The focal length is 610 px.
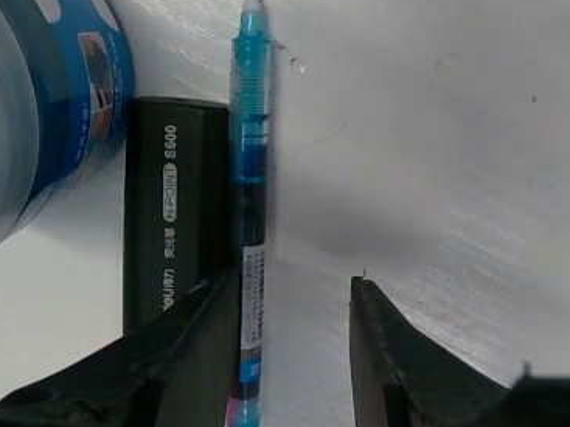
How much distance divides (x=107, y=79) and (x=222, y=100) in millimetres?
29

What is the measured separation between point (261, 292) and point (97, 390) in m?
0.086

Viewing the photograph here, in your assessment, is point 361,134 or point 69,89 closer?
point 69,89

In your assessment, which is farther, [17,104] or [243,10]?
[243,10]

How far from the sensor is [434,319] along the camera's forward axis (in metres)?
0.166

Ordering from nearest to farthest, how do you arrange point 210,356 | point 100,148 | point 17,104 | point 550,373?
point 17,104 → point 210,356 → point 100,148 → point 550,373

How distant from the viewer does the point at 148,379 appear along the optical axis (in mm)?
82

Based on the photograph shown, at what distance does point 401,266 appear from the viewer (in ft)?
0.530

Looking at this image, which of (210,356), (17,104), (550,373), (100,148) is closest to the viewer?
(17,104)

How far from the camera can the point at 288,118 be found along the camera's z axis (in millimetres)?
151

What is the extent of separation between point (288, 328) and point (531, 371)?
70 mm

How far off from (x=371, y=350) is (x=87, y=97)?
0.074 meters

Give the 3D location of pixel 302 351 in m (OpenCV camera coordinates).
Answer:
(0.005, 0.039, 0.172)

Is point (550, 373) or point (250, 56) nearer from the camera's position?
point (250, 56)

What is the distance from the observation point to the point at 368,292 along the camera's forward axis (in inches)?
4.95

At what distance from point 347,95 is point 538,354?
0.090m

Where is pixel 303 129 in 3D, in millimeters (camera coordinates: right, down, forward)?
(5, -21, 152)

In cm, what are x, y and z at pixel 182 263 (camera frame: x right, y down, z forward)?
(-2.5, 1.2, 15.1)

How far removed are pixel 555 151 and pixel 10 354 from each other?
160 millimetres

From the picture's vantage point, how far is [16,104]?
96 millimetres

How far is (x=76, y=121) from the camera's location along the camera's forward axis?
11.9 cm

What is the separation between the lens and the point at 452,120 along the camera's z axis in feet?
0.486

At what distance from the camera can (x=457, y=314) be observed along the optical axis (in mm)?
165
